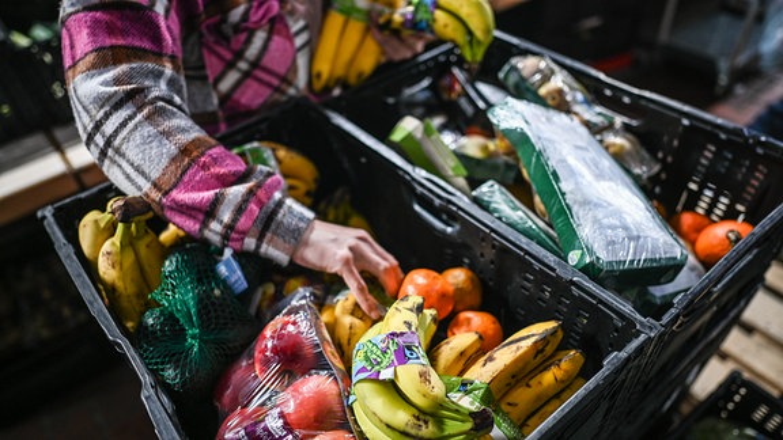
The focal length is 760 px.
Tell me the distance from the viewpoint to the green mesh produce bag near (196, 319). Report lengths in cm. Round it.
Approximately 89 cm
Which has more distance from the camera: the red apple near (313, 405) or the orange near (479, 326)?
The orange
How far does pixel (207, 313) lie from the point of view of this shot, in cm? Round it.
Approximately 90 cm
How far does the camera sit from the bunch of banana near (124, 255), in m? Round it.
Approximately 0.95 m
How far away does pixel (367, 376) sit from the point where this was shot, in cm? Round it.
Approximately 75 cm
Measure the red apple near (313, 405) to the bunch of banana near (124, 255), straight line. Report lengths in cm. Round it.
Approximately 33 cm
